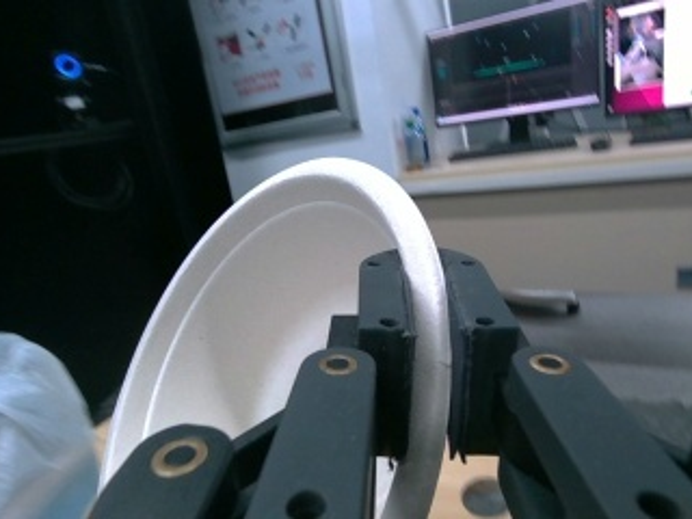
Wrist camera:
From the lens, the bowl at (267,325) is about 0.22 metres away.
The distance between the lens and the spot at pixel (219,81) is 1.72 metres.
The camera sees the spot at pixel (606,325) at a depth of 1.79 metres.
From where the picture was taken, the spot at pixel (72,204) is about 1.49 metres away.
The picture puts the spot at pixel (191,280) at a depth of 0.22 metres.
